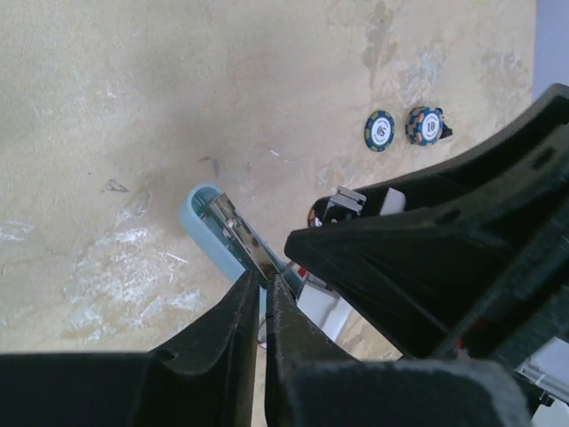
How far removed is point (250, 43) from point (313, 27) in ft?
0.200

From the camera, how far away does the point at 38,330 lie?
0.247m

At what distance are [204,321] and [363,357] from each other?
0.403 m

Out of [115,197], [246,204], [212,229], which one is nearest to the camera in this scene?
[212,229]

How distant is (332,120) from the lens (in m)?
0.343

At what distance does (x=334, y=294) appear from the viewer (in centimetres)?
19.6

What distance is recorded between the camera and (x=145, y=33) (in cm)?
24.2

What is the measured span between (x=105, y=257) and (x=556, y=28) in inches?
23.82

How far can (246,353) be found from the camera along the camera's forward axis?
0.096 metres

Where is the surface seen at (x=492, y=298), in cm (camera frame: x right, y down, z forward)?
(7.2, 2.9, 13.2)

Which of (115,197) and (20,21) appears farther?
(115,197)

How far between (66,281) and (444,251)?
0.764 feet

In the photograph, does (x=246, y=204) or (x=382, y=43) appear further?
(x=382, y=43)

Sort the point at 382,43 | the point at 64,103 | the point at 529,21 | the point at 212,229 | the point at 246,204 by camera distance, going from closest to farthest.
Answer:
the point at 212,229
the point at 64,103
the point at 246,204
the point at 382,43
the point at 529,21

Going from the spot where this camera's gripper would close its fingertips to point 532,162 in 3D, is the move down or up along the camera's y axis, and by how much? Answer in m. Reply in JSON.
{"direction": "up", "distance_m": 0.041}

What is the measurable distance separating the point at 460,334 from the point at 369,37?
0.288 m

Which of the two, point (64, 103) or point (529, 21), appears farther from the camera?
point (529, 21)

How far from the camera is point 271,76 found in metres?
0.299

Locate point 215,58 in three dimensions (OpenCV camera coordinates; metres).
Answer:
(-0.049, -0.110, 0.271)

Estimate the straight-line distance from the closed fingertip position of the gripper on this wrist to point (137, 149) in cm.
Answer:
15.6

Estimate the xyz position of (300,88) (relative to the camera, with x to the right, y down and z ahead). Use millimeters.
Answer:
(14, -103, 316)

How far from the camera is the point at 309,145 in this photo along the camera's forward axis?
33.5cm

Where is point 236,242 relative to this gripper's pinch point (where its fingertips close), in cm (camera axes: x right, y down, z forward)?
(-1.7, -1.1, 5.0)

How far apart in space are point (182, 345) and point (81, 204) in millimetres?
201

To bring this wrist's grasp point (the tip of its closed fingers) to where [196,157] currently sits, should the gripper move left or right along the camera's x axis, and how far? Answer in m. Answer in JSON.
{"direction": "left", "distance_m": 0.056}

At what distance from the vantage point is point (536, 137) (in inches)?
5.55

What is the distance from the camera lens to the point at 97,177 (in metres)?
0.246
